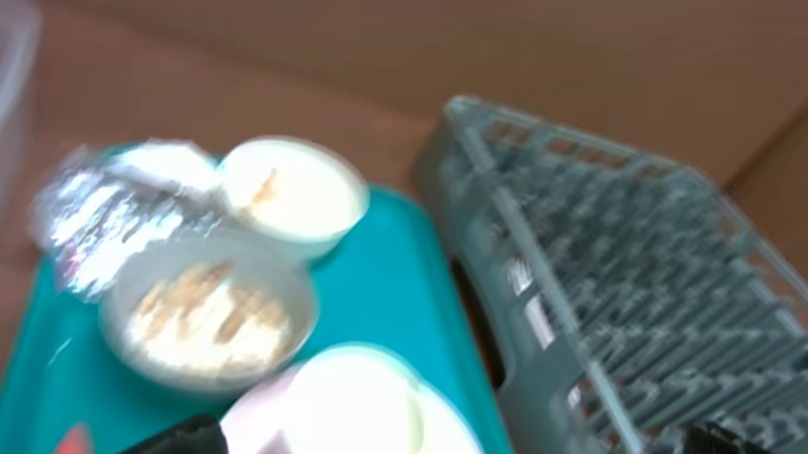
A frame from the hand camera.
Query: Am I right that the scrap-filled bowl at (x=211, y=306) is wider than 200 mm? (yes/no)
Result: no
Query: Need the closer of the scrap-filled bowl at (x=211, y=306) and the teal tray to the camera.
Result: the scrap-filled bowl
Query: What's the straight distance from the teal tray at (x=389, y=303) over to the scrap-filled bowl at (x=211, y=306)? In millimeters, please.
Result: 146 mm
